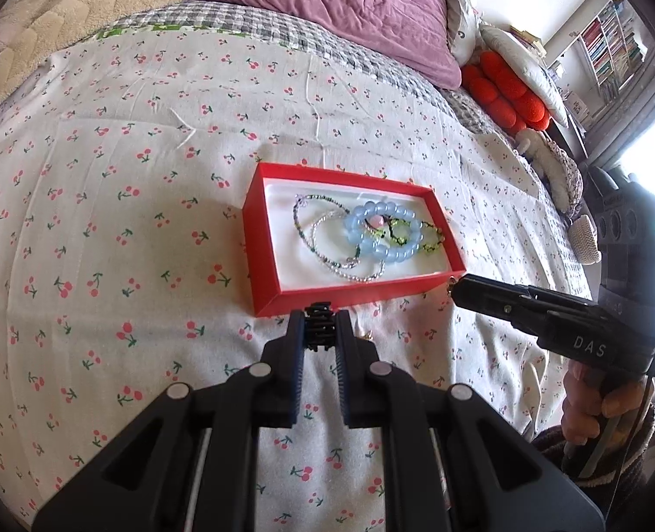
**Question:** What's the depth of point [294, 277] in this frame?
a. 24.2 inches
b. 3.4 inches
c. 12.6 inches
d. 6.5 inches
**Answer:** d

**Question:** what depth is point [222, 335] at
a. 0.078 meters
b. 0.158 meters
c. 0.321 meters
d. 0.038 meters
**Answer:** b

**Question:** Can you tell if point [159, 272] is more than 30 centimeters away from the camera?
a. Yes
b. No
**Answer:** b

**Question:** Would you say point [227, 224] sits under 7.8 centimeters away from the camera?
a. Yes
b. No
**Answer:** b

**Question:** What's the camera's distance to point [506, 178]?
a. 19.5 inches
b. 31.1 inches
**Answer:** a

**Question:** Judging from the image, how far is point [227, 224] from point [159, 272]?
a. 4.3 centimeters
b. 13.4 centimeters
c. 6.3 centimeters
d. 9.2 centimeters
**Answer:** c

